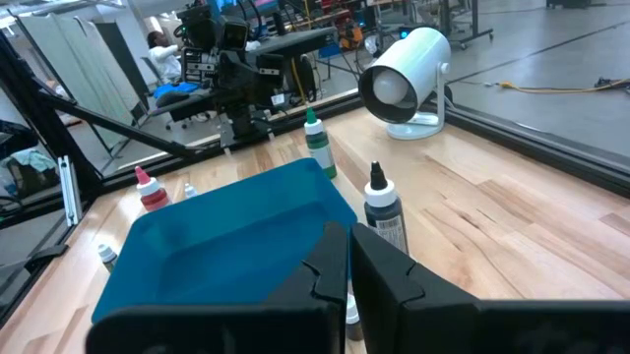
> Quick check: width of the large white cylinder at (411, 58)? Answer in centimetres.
9.7 cm
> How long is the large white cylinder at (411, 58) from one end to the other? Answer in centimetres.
18.3 cm
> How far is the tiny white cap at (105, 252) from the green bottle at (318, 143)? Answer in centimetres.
33.2 cm
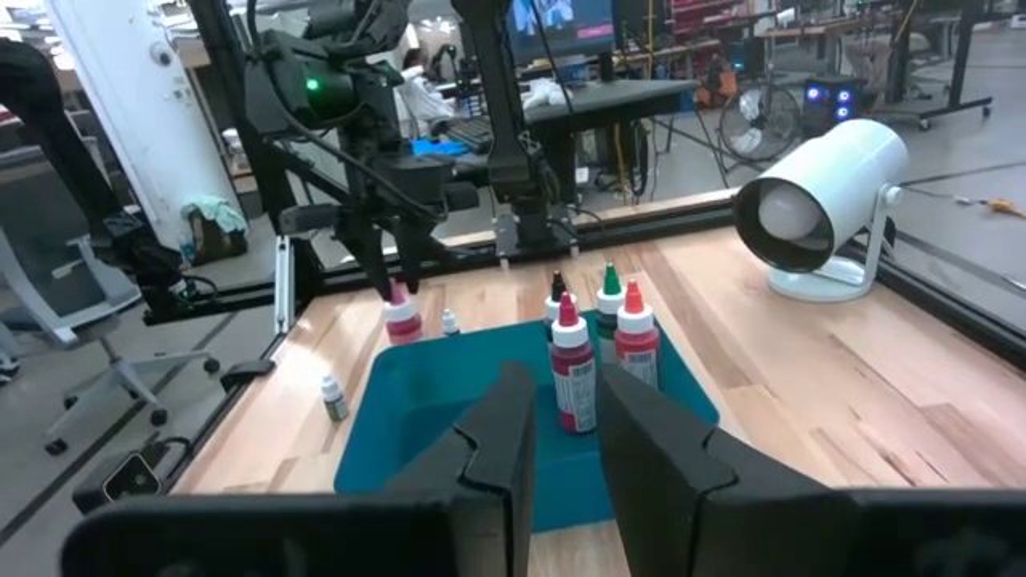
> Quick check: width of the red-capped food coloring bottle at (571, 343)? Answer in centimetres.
3.2 cm
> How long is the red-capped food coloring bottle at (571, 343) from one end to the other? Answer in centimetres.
11.9 cm
